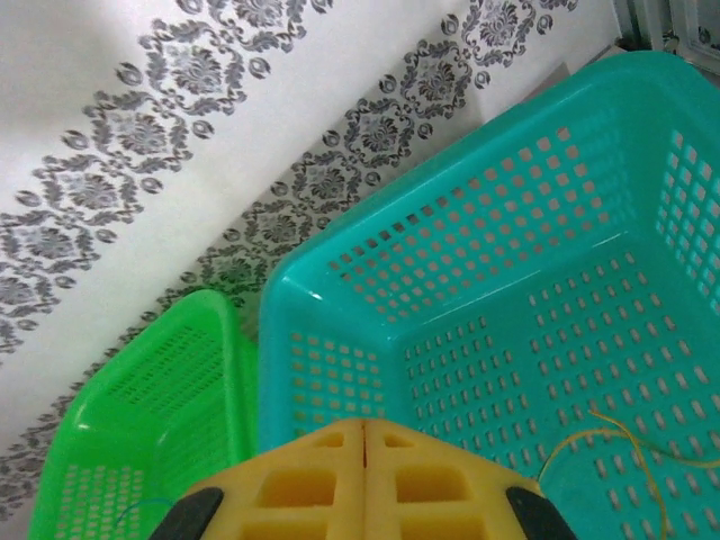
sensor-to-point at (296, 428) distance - 25 cm
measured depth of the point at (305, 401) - 27 cm
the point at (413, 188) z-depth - 26 cm
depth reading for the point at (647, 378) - 23 cm
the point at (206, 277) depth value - 40 cm
